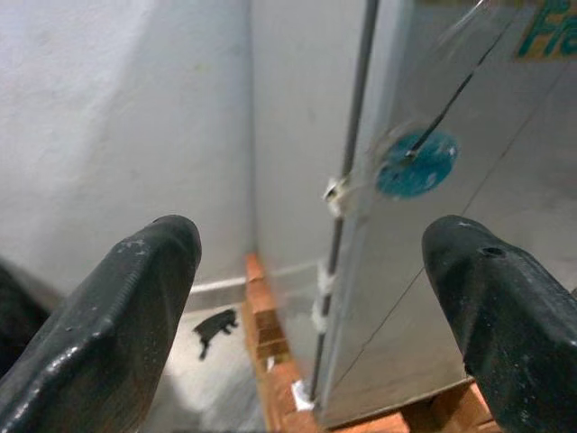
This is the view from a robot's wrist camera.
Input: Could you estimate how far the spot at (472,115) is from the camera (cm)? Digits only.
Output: 28.5
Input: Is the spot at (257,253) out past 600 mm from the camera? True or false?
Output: True.
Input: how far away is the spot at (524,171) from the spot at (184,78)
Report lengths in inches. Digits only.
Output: 22.0
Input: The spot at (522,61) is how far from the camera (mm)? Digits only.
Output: 267
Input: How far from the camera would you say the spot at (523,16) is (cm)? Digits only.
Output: 24.5
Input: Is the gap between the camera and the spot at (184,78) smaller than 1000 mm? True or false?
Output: True.
